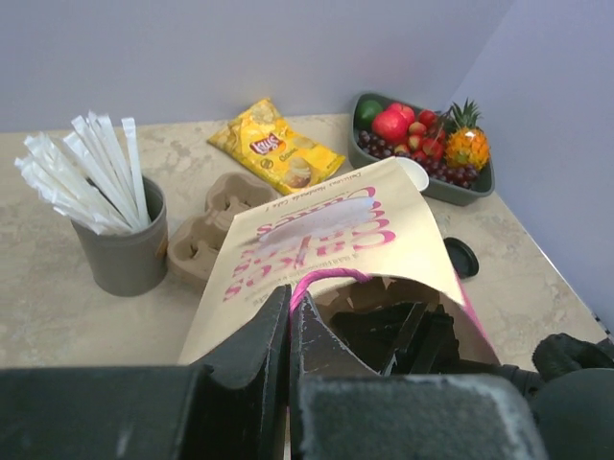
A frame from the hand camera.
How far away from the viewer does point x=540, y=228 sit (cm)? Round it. 90 cm
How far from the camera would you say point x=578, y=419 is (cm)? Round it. 12 cm
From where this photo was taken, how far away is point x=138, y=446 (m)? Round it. 0.03 m
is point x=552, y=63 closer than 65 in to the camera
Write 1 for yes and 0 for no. 1
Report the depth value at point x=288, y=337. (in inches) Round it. 4 in
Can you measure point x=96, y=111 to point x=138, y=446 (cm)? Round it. 79 cm
